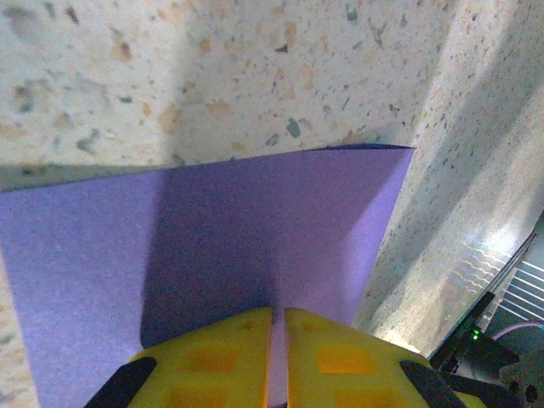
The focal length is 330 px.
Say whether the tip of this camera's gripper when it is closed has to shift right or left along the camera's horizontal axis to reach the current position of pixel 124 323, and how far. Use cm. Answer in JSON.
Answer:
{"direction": "left", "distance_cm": 2.8}

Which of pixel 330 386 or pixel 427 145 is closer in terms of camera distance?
pixel 330 386

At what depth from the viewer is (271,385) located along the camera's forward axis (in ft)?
0.36

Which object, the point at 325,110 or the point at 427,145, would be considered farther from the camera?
the point at 427,145

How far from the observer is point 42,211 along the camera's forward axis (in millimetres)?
43

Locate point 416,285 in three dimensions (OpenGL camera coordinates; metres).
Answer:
(0.082, -0.046, -0.187)

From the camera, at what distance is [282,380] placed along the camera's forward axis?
0.371 ft

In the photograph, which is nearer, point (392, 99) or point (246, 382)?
point (246, 382)

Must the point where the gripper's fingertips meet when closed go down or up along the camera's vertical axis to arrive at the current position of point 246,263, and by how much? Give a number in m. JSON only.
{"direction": "up", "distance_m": 0.021}

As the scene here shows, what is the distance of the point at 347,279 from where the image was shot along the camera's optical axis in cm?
11.1

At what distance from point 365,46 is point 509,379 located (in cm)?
16.4

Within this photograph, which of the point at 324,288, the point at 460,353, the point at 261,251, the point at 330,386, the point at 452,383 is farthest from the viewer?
the point at 460,353

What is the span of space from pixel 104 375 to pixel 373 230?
0.271 ft

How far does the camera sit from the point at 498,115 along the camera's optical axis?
164 mm

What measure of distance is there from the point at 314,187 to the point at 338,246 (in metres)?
0.03

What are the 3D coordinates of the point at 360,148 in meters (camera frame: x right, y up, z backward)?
(0.023, 0.014, -0.086)

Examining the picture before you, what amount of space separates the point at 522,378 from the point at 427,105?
0.409 ft

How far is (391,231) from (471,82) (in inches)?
2.53

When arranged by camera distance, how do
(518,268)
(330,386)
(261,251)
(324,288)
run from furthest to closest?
(518,268) → (324,288) → (261,251) → (330,386)

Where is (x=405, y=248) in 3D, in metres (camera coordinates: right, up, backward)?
(0.061, -0.020, -0.150)

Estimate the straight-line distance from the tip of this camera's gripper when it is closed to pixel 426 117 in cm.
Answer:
8.3

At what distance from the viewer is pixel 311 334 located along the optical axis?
0.07m

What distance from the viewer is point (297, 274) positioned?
0.295 ft

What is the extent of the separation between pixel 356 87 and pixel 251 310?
0.06 metres

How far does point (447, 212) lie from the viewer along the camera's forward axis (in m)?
0.17

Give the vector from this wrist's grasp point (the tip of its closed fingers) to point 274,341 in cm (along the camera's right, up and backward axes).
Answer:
(-0.1, -0.7, -0.5)

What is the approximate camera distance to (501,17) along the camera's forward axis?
0.12m
